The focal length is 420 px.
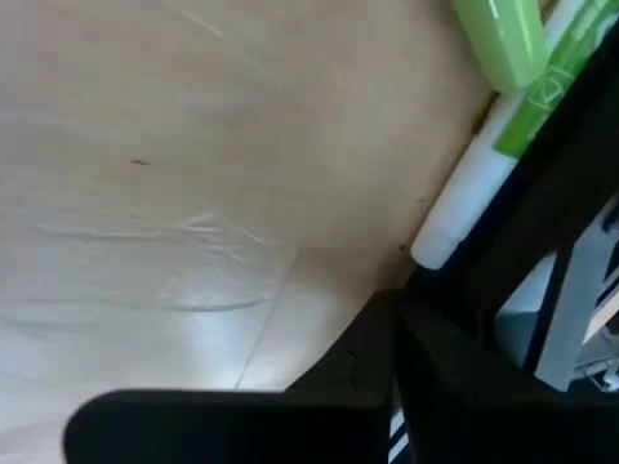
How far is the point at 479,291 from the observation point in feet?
0.316

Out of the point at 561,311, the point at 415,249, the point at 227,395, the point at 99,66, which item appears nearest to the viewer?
the point at 227,395

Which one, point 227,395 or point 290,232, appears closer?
point 227,395

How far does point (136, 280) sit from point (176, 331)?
2.0 centimetres

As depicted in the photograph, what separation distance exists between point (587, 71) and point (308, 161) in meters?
0.061

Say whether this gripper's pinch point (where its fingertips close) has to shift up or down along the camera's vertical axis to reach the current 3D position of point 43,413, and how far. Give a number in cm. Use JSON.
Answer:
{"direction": "down", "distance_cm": 2.2}

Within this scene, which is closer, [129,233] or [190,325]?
[129,233]

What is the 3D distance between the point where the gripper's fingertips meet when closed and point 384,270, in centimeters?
1.6

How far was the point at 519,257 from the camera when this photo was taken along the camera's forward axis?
90 millimetres

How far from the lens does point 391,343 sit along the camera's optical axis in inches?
2.90

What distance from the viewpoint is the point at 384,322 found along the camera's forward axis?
0.082 m

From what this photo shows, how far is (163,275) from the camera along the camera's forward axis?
91 millimetres

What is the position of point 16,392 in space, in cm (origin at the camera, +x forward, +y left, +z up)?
(9.2, 6.1, -3.3)

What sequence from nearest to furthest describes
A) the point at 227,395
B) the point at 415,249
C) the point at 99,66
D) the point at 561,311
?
the point at 227,395
the point at 99,66
the point at 561,311
the point at 415,249

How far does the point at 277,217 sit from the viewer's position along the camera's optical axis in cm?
9.5

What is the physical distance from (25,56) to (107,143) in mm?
16

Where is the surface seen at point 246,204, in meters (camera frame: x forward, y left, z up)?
(0.090, 0.013, 0.006)

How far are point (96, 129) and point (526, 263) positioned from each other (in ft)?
0.284

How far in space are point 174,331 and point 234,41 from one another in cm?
6.7

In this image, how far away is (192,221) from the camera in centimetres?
8.6

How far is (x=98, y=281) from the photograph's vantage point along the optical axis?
0.085 m

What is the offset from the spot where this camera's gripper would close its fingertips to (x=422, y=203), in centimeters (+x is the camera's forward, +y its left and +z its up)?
(0.1, -0.9, 2.7)

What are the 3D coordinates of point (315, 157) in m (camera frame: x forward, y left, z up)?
(0.089, -0.001, 0.016)

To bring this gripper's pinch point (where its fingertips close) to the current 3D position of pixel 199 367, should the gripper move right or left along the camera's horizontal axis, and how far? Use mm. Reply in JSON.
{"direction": "left", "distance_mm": 50}

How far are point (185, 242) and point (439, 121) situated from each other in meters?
0.063

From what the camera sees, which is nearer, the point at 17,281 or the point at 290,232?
the point at 17,281

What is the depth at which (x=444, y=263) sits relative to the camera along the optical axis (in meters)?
0.107
